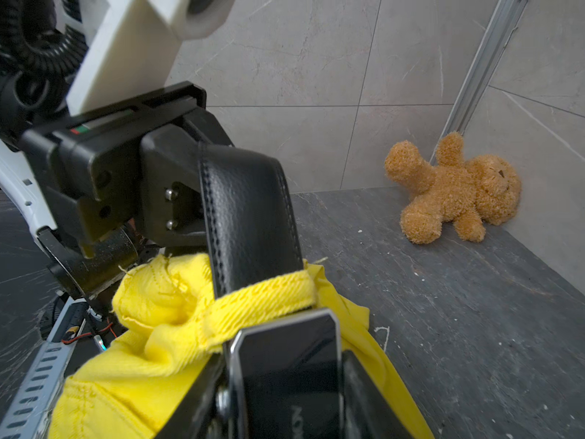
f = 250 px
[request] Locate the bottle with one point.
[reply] No bottle in this image
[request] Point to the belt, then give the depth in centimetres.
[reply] [249, 213], 9.1 centimeters
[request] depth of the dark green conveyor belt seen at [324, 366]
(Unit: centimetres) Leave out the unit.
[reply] Not in view
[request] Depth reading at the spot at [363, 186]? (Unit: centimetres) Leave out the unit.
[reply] 74.0
